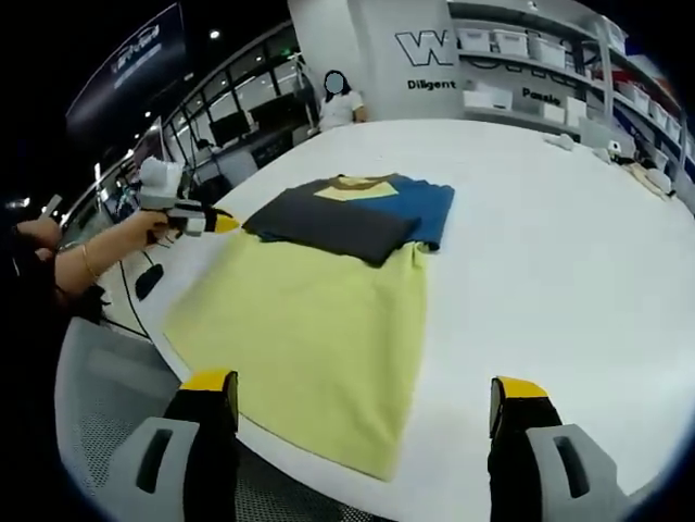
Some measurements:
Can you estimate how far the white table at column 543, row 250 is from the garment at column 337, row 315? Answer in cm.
25.9 cm
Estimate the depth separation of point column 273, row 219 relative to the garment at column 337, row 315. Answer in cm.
16.0 cm
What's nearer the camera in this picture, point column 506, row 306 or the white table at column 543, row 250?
point column 506, row 306
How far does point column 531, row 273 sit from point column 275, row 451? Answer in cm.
30.2 cm
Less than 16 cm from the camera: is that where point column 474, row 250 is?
no
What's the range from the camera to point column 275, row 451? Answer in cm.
13.4 cm
